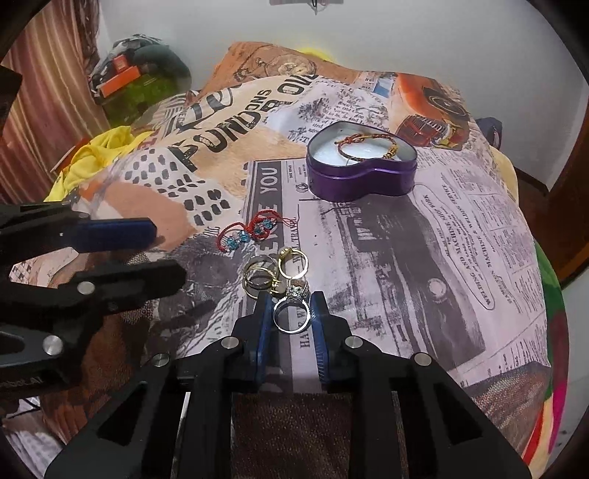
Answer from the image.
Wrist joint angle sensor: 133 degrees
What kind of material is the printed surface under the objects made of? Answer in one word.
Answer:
Fabric
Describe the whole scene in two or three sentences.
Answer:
Black gripper fingers reach over a fabric covering printed with newspaper-style text and pictures. Several metal rings and a red and blue beaded band lie on the fabric, and a purple container holding a bracelet-like loop sits farther back. A pale wall, a brown curtain and some yellow cloth are visible in the background.
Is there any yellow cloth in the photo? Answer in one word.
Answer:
Yes
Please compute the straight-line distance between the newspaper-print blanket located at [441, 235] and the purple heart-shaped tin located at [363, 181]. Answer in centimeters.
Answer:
7.7
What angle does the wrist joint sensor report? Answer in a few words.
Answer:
133 degrees
